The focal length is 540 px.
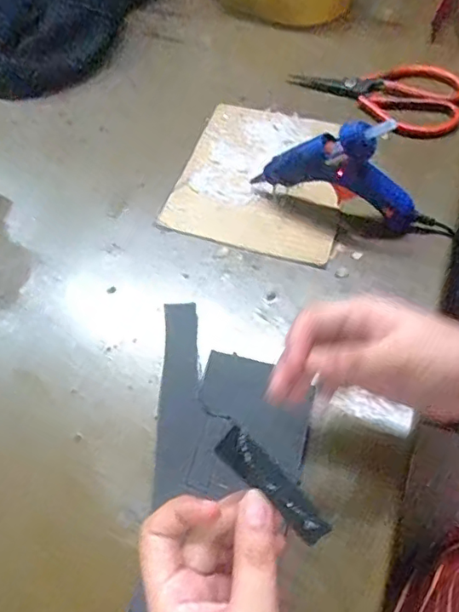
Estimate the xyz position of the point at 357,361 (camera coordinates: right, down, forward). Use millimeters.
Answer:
(69, 30, 294)

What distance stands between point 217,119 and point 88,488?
0.377 m

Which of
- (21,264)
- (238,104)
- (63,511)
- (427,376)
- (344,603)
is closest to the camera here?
(427,376)

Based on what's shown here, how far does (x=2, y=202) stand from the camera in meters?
0.524

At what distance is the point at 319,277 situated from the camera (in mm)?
465

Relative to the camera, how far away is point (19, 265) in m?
0.488

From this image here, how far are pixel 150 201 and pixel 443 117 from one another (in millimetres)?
305

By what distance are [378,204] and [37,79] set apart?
0.389 metres

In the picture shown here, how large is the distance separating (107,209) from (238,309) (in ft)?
0.559

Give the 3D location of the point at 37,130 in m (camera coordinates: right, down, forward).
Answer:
(-0.201, -0.184, 0.576)

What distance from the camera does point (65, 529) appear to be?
369 mm

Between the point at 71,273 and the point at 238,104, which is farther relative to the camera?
the point at 238,104

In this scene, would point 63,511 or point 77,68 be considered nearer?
point 63,511

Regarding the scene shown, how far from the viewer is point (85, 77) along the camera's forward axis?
0.600 metres

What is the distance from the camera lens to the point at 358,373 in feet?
0.966

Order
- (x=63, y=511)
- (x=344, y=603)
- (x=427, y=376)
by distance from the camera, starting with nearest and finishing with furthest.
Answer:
(x=427, y=376), (x=344, y=603), (x=63, y=511)

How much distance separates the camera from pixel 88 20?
61.9 centimetres

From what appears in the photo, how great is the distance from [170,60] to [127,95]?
0.234 feet

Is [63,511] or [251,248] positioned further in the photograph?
[251,248]

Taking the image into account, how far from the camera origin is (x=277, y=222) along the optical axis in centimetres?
49.2

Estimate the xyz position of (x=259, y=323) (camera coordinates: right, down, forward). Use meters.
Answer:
(0.024, 0.014, 0.442)

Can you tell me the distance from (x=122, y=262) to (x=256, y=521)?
0.972 ft

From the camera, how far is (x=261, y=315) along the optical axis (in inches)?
17.59
